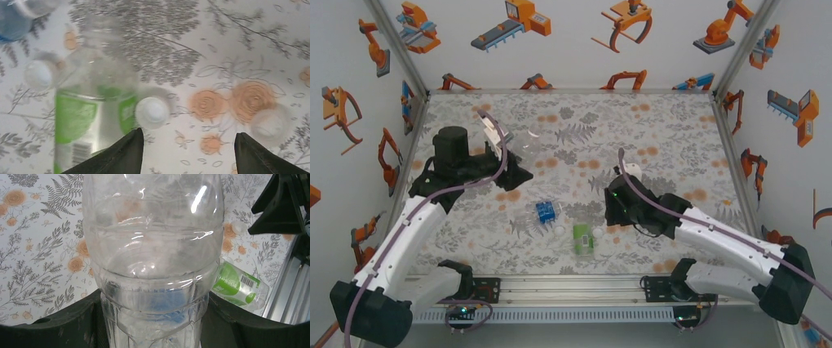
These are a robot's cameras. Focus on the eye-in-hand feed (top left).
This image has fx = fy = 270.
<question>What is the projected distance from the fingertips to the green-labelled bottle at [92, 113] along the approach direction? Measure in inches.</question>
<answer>About 1.7 in.</answer>
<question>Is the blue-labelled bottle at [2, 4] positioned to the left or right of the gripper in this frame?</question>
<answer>For the blue-labelled bottle at [2, 4], it's left.</answer>
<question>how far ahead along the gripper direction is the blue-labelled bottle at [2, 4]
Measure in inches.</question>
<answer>Something like 4.7 in.</answer>
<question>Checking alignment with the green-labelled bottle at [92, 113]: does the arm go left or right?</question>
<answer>The answer is left.</answer>
